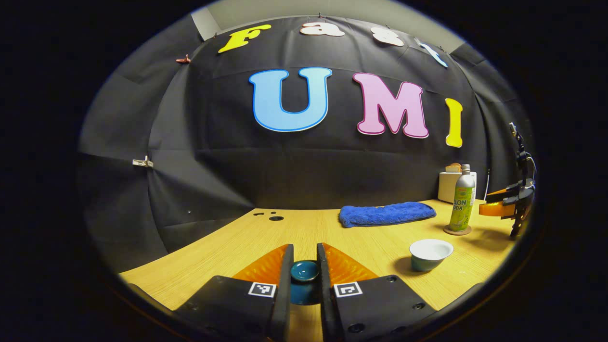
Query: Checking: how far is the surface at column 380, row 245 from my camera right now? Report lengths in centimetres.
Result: 30.1 centimetres
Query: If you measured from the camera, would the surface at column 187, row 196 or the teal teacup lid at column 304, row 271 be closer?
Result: the teal teacup lid at column 304, row 271
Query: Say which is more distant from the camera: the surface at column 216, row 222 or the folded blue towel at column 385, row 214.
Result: the surface at column 216, row 222
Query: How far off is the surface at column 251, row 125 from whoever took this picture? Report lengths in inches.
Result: 22.6 inches
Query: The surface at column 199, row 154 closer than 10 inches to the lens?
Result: no
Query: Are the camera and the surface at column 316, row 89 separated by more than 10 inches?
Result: yes
